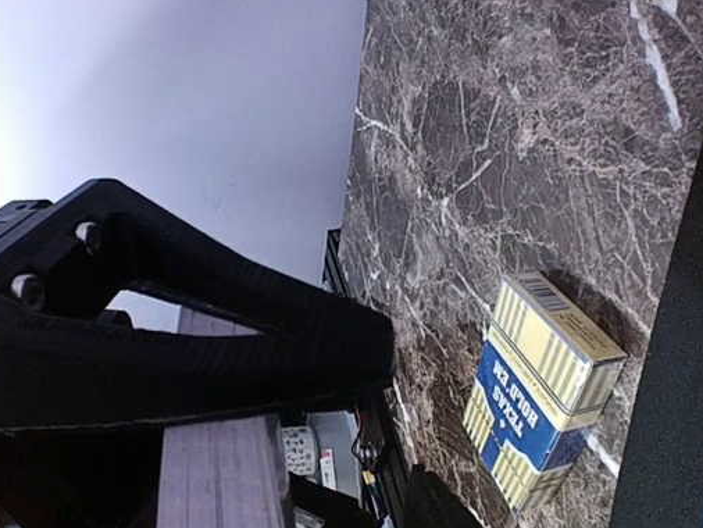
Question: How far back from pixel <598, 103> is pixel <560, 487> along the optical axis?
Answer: 1.0 inches

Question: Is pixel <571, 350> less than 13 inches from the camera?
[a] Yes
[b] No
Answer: [a]

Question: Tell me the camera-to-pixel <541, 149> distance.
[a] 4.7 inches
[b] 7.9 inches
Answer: [b]

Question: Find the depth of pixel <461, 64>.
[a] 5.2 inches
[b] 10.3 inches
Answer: [b]

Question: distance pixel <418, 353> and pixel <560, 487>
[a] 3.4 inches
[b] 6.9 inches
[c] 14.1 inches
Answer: [b]

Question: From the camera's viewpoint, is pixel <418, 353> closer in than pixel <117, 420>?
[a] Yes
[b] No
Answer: [b]

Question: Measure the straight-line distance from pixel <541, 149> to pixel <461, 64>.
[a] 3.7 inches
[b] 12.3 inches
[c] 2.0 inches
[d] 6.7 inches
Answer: [a]

